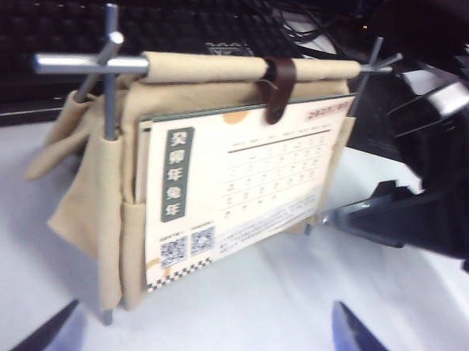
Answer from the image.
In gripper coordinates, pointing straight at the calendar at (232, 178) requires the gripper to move down.
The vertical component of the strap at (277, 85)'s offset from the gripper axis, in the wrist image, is 0.8 inches up.
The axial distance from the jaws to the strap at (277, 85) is 5.1 inches.
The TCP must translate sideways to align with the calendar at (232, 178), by 0.1 inches to the right.
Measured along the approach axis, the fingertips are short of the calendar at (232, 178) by 4.9 inches.
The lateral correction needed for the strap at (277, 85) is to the right.
